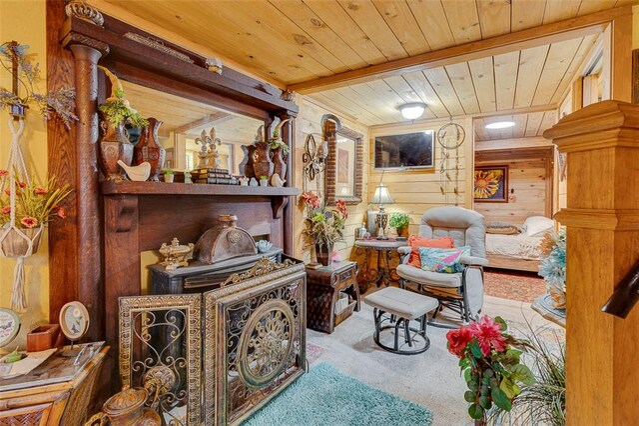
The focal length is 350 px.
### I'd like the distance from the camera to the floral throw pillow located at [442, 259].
8.7 feet

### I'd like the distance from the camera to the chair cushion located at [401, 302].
7.0 feet

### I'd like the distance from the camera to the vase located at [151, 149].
5.2 feet

